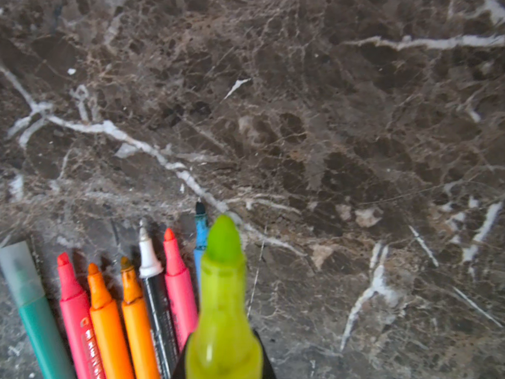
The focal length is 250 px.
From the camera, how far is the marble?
153mm

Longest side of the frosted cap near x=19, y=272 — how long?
35mm

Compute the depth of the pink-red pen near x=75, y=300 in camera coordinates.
156mm

